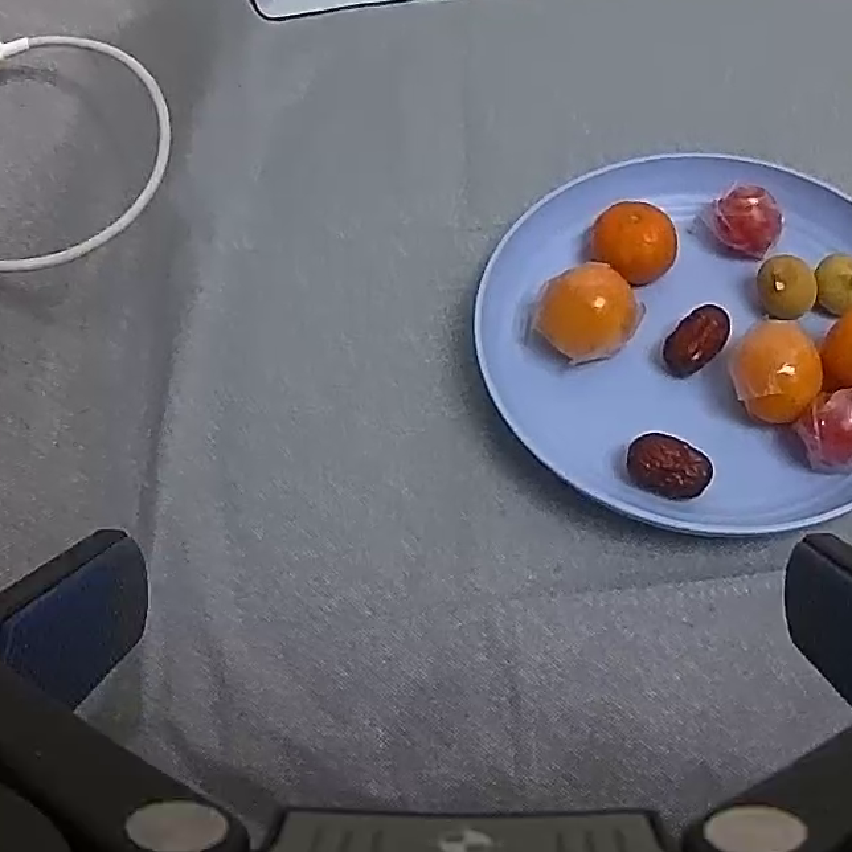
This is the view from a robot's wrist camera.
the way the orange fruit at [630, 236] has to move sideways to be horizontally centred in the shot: left.
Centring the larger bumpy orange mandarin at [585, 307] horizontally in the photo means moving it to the left.
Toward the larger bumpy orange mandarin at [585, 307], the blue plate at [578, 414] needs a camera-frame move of 0.3 cm right, 4.2 cm up and 0.2 cm forward.
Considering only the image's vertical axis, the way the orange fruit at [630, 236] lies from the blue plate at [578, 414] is up.
